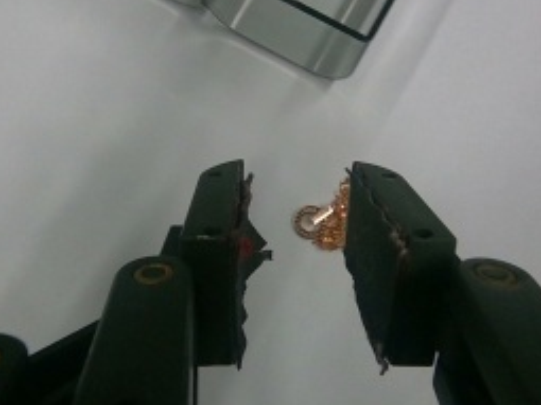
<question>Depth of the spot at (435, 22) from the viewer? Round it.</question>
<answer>~18 cm</answer>
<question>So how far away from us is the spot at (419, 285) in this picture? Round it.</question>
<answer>~8 cm</answer>
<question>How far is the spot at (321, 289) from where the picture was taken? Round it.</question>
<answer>~17 cm</answer>
